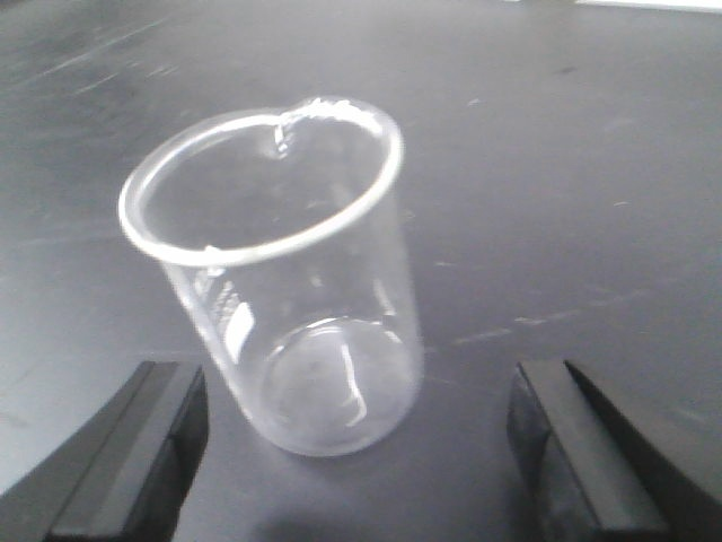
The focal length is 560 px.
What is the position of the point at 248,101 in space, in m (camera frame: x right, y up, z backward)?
(-0.066, 0.090, -0.333)

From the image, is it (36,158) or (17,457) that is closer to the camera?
(17,457)

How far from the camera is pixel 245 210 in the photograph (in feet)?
0.530

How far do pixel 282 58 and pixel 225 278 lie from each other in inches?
12.24

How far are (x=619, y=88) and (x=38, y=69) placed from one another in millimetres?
408

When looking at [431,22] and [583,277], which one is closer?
[583,277]

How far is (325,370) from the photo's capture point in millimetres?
150

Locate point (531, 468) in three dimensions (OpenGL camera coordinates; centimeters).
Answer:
(3.1, -3.9, -10.0)

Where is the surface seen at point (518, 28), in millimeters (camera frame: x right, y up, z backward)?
(100, 141, -355)

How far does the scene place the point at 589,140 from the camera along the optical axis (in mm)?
247

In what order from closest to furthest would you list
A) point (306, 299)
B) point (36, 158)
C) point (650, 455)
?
point (650, 455), point (306, 299), point (36, 158)

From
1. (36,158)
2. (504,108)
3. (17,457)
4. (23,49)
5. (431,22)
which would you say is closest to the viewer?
(17,457)

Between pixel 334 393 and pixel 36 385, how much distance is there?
0.101m

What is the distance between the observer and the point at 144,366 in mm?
108

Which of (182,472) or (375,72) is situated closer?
(182,472)

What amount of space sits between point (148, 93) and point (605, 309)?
0.310m

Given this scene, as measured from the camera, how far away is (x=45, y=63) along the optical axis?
441 millimetres

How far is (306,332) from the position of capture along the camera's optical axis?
14.3 cm

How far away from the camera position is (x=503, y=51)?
1.100ft

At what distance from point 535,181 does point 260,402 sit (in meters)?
0.145

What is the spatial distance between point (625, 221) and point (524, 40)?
0.182 metres

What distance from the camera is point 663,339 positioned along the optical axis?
0.161 meters

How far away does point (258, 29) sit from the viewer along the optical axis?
43.8cm
